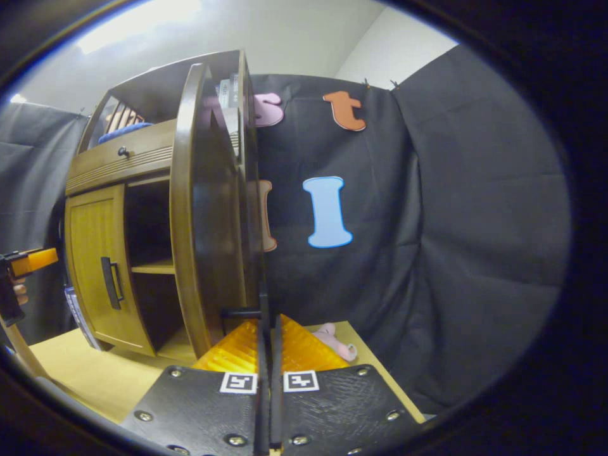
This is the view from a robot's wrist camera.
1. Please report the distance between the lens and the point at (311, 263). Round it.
around 68 centimetres
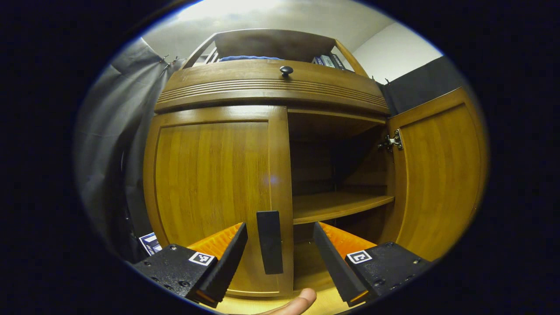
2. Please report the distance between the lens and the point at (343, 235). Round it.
around 11 centimetres
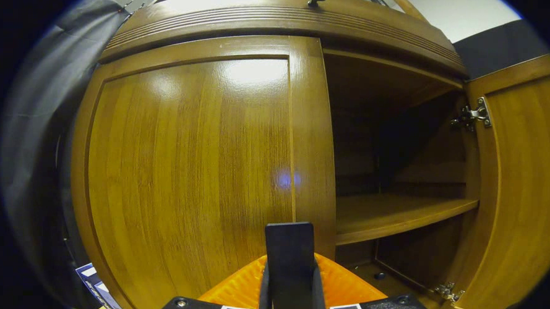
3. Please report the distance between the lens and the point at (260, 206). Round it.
around 15 centimetres
